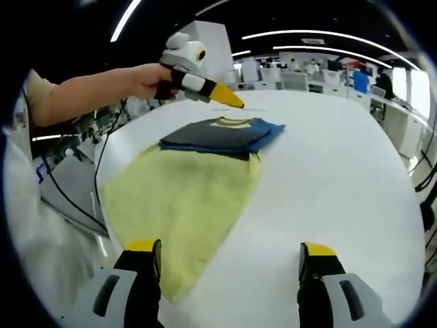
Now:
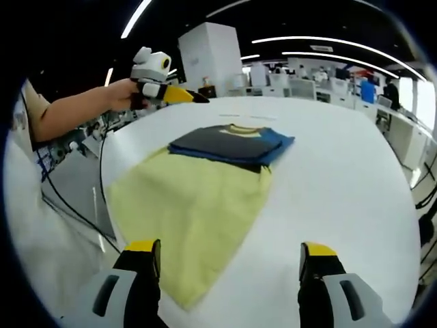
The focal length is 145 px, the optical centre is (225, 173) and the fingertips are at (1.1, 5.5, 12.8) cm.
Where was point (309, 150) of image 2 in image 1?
[301, 139]
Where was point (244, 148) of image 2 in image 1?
[233, 138]
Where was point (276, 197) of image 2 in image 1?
[266, 183]
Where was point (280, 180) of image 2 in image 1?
[270, 168]
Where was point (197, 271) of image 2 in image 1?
[184, 263]
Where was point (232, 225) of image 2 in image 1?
[220, 214]
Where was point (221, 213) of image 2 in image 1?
[209, 203]
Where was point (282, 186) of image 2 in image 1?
[272, 173]
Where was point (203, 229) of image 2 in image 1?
[190, 220]
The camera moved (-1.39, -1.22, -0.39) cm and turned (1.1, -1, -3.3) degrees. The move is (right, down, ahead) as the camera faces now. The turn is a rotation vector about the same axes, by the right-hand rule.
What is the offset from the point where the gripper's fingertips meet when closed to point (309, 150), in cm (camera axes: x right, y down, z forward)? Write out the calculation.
Match in image 1: (301, 139)
Lens distortion: too large to triangulate
Depth ~ 27.4 cm
Right of the camera ~ 18.3 cm
Down from the camera ~ -5.0 cm
From the fingertips = (right, down, depth) - fingertips = (18.3, -5.0, 27.4) - (1.1, 5.5, 12.8) = (17.2, -10.5, 14.6) cm
Is that point where the fingertips would close? no
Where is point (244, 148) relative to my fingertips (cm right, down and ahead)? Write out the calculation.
Match in image 1: (233, 138)
Lens distortion: small
With the camera's turn undone = (233, 138) rotated by (-1.1, 1, 3.3) degrees = (237, 141)
Shift in x = 237 - 244 = -7 px, too small to triangulate
Depth ~ 30.3 cm
Right of the camera ~ 4.2 cm
Down from the camera ~ -5.4 cm
From the fingertips = (right, down, depth) - fingertips = (4.2, -5.4, 30.3) - (1.1, 5.5, 12.8) = (3.1, -10.9, 17.5) cm
Is that point where the fingertips would close? no
